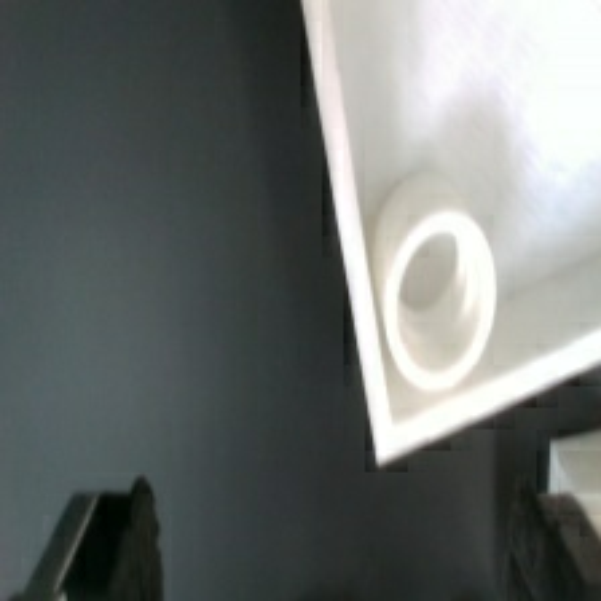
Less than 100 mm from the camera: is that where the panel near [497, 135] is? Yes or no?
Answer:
no
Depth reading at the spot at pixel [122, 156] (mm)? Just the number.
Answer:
150
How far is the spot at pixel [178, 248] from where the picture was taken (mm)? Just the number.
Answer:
157
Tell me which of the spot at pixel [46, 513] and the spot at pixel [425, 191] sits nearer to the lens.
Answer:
spot at pixel [425, 191]
